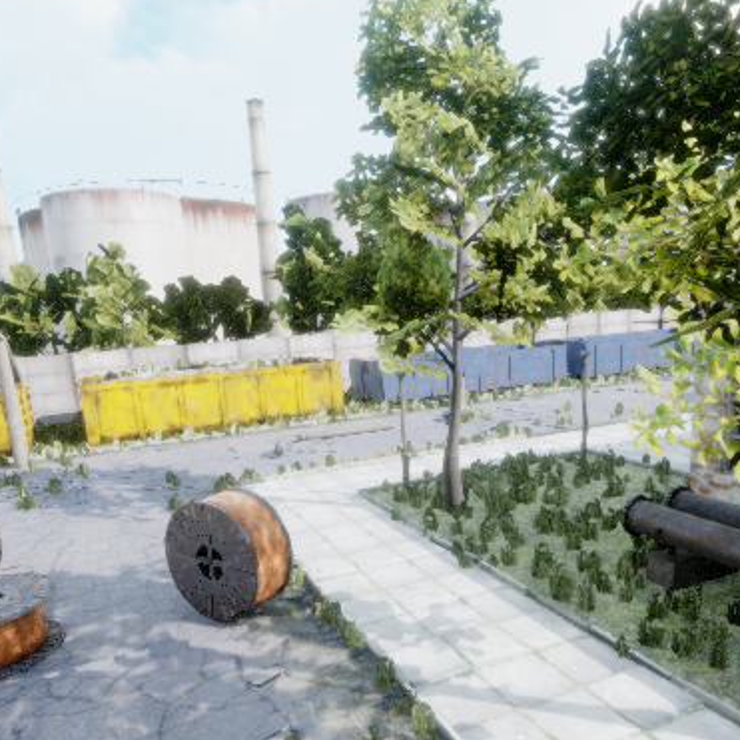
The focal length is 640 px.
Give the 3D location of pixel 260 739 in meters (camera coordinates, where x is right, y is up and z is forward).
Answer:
(-1.31, -4.41, 7.08)

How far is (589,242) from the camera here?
5.71 metres

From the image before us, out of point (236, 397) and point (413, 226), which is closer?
point (413, 226)

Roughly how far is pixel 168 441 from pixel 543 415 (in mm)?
15991

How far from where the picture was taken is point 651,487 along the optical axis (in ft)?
51.7

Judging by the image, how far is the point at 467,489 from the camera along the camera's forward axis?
1696 centimetres

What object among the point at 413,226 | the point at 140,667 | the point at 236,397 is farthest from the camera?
the point at 236,397

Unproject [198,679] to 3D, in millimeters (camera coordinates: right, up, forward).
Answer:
(-2422, -4374, 8492)

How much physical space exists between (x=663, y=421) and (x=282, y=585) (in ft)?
23.1

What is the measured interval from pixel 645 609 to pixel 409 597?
381 cm

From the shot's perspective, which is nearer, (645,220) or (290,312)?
(645,220)

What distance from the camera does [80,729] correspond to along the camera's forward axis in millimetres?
7512

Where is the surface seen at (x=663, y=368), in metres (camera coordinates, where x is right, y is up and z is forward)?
(17.74, -0.08, 38.99)

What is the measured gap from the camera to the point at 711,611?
9.55 metres

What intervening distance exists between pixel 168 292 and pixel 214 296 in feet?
10.7

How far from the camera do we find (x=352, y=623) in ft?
30.0

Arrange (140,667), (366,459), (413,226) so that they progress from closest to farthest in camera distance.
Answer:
1. (140,667)
2. (413,226)
3. (366,459)

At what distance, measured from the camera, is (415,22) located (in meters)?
13.7

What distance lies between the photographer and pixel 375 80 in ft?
47.5

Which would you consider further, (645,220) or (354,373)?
(354,373)

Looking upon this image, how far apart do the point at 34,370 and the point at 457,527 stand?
88.3ft

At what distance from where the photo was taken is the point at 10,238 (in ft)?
193

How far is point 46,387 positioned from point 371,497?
23.4 meters
